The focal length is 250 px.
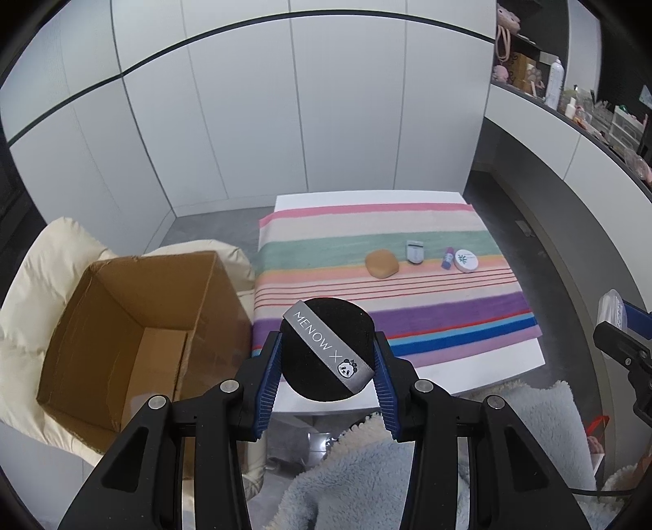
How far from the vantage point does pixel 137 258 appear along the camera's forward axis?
299mm

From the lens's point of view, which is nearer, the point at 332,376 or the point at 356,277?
the point at 332,376

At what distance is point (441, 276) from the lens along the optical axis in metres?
0.468

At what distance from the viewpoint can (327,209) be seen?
0.614 m

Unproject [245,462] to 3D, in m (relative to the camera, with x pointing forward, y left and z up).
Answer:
(0.312, 0.127, -0.303)

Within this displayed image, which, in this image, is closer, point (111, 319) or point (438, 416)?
point (438, 416)

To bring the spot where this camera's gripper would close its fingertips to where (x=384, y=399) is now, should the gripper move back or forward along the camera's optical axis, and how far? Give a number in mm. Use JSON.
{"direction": "back", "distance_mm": 44}

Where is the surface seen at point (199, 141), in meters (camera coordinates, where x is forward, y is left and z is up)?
(1.034, 0.637, 0.691)

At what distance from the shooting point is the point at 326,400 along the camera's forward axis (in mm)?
106

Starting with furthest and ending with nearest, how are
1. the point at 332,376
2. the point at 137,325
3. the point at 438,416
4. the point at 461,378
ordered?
1. the point at 137,325
2. the point at 461,378
3. the point at 332,376
4. the point at 438,416

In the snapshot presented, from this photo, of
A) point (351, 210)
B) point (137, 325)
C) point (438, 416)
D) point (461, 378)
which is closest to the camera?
point (438, 416)

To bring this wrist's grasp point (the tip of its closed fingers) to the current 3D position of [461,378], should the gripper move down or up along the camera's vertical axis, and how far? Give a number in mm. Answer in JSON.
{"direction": "down", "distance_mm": 133}

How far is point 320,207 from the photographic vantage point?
618 mm

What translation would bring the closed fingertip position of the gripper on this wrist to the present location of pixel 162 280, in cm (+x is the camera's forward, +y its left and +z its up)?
(20.2, 25.0, 2.8)

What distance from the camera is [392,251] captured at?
51.5 centimetres

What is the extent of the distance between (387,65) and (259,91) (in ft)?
1.866

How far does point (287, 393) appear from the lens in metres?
0.349

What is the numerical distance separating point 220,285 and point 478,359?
1.382 ft

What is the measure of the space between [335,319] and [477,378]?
362 millimetres

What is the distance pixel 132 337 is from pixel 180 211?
1.227 meters

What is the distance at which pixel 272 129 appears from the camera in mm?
1021

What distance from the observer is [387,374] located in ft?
0.277

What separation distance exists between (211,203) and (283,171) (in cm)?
49.8

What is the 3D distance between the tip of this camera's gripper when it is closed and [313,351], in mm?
20

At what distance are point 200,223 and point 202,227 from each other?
4.7 centimetres

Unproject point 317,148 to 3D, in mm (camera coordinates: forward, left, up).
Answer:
(1105, 30, 620)

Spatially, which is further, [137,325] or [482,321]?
[137,325]
